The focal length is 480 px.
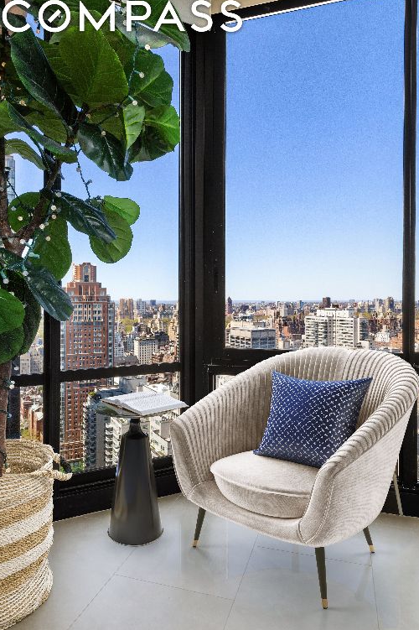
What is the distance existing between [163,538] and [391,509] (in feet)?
3.84

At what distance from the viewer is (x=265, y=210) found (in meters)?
2.75

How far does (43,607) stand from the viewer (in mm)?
1682

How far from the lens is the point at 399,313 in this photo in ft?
8.21

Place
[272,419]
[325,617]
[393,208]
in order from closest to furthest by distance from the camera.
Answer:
[325,617]
[272,419]
[393,208]

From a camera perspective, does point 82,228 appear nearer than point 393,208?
Yes

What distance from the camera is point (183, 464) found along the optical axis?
195 centimetres

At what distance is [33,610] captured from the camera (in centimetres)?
166

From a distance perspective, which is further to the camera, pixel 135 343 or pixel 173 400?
pixel 135 343

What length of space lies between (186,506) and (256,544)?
0.50m

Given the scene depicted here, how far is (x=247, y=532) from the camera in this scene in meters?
2.25

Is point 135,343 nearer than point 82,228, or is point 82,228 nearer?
point 82,228

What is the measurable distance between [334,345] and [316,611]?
1.34 m

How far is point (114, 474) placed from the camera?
259 centimetres

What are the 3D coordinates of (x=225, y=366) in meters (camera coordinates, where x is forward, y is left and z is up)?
(2.78, -0.09, -0.30)

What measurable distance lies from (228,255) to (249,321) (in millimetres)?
408

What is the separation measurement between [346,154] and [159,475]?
2038 mm

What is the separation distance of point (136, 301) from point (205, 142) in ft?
3.36

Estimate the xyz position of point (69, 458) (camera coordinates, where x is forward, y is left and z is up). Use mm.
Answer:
(2458, 718, -737)

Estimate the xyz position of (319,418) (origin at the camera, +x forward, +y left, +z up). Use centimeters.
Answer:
(192, -44, -41)

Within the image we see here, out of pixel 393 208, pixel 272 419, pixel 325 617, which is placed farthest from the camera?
pixel 393 208

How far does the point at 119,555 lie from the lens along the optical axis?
2.02 meters

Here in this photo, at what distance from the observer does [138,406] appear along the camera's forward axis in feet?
7.04
